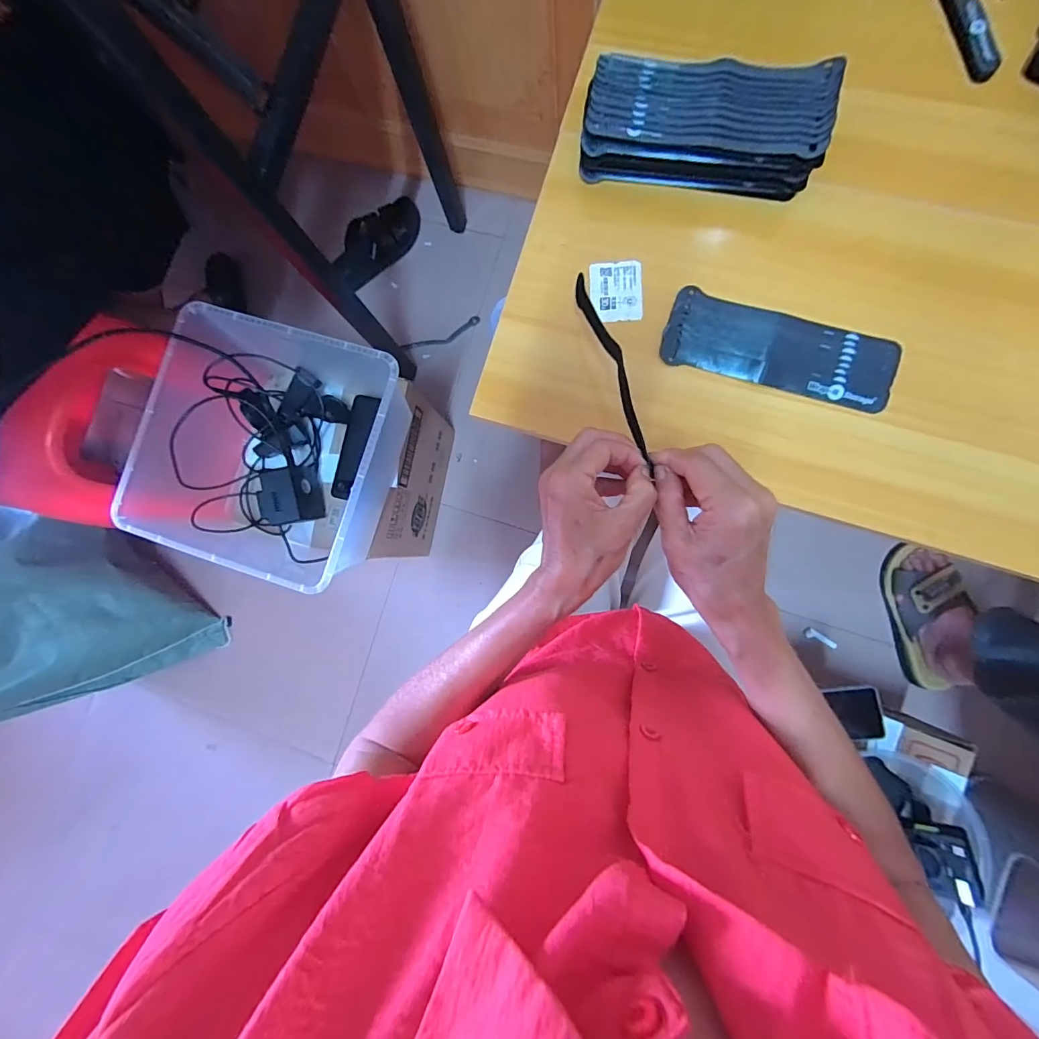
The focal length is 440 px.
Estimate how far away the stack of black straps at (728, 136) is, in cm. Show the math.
Opposite edges: (582, 126), (834, 130)
True span ≈ 22.6 cm
Apparent span = √((834 − 582)² + (130 − 126)²) = 252 px
Depth = focal length × true span / apparent span = 440 × 22.6 / 252 = 39.5 cm
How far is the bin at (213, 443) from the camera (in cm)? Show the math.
Opposite edges: (145, 406), (390, 488)
True span ≈ 35.4 cm
Apparent span = √((390 − 145)² + (488 − 406)²) = 258 px
Depth = focal length × true span / apparent span = 440 × 35.4 / 258 = 60.4 cm
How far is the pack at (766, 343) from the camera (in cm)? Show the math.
Opposite edges: (667, 320), (894, 383)
True span ≈ 21.5 cm
Apparent span = √((894 − 667)² + (383 − 320)²) = 236 px
Depth = focal length × true span / apparent span = 440 × 21.5 / 236 = 40.1 cm
